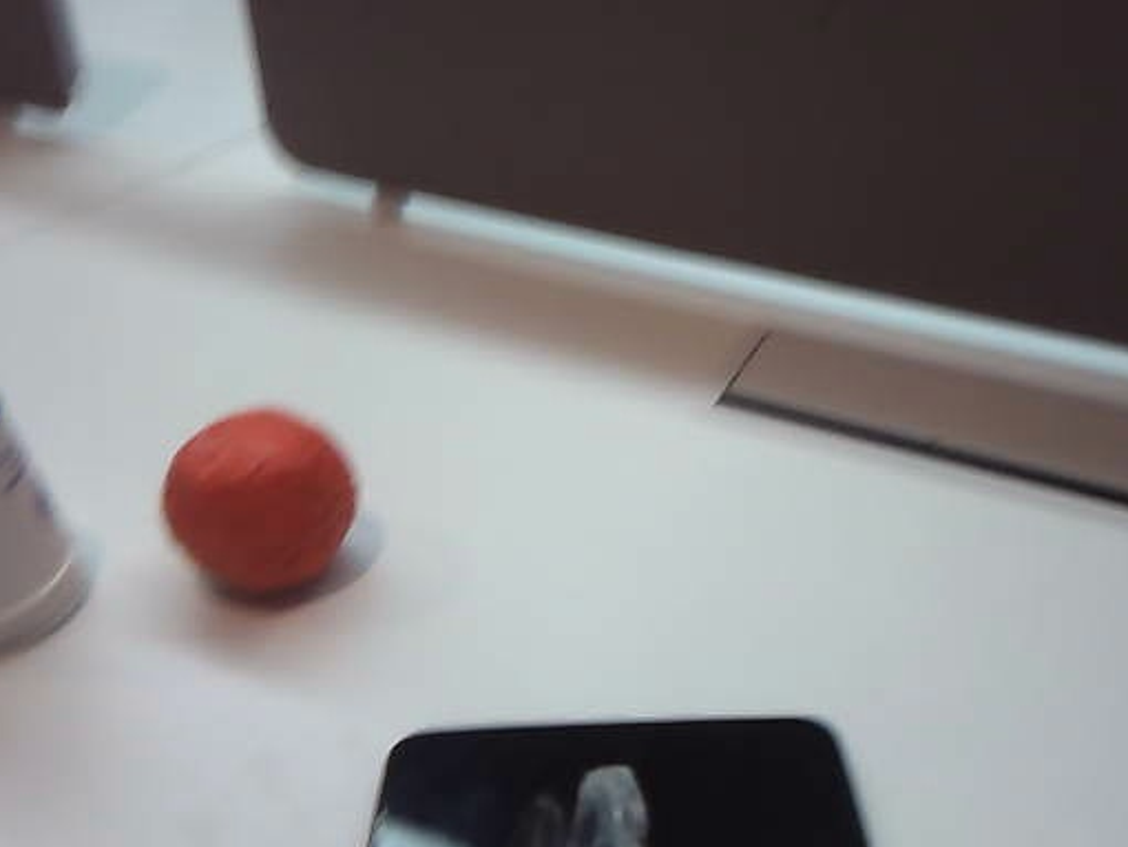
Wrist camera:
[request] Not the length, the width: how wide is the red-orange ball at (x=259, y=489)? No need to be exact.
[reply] 7 cm
